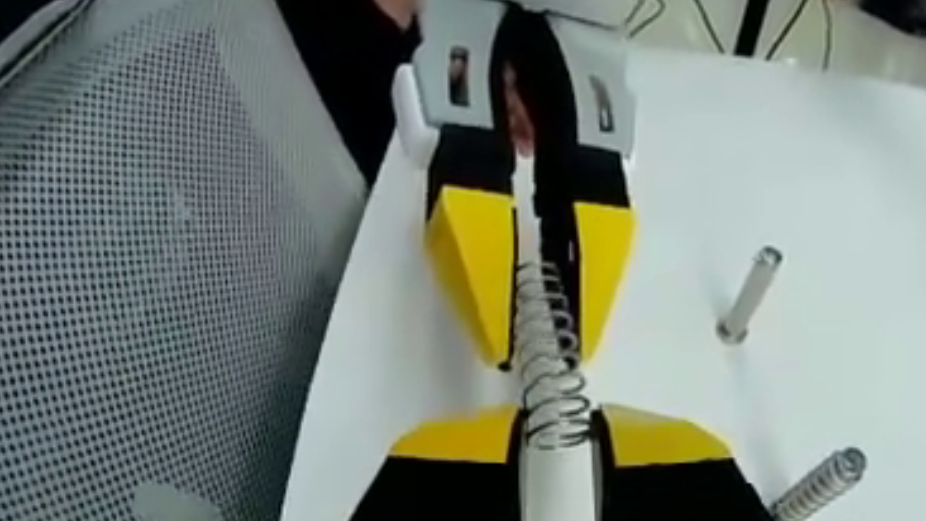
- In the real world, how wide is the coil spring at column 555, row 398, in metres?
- 0.017 m.
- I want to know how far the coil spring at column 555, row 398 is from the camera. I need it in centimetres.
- 12.7 cm.
